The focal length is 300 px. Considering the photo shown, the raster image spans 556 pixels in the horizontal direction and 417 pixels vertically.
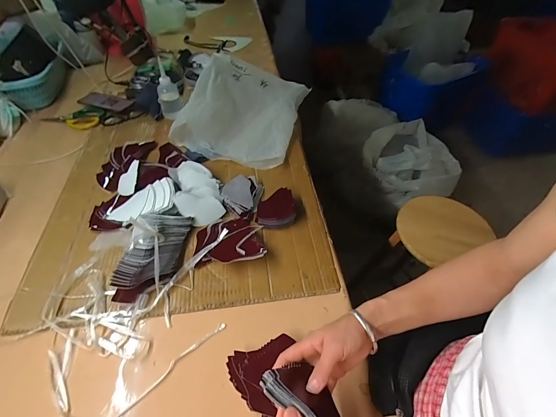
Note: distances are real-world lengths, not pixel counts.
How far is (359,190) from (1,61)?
148.8 centimetres

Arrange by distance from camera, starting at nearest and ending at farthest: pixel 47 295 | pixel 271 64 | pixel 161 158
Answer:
1. pixel 47 295
2. pixel 161 158
3. pixel 271 64

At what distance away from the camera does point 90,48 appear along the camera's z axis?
115.9 centimetres

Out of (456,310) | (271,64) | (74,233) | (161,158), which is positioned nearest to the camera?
(456,310)

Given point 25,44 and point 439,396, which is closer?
point 439,396

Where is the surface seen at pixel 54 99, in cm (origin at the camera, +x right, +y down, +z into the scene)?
(-71.6, -34.9, 94.7)

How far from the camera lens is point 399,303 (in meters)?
0.392

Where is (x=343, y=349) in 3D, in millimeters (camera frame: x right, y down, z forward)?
(80, 173, 363)

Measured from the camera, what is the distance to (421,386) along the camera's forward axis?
379 mm

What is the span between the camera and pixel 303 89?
107.2cm

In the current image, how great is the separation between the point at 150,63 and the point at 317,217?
848 mm

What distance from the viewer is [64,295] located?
54.6cm

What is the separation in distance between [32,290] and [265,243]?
44.2 centimetres

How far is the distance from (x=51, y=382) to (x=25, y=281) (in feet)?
0.675

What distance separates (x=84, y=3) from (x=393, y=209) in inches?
57.93

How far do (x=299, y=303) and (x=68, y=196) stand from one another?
610 mm

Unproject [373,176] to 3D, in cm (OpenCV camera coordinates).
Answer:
(50.9, -17.1, 157.8)

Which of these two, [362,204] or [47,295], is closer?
[47,295]

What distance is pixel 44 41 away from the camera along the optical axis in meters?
0.893

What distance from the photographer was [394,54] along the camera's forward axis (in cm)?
240.3

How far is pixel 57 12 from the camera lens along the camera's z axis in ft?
3.415

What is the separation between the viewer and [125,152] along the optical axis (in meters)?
0.808

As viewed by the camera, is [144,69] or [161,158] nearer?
[161,158]
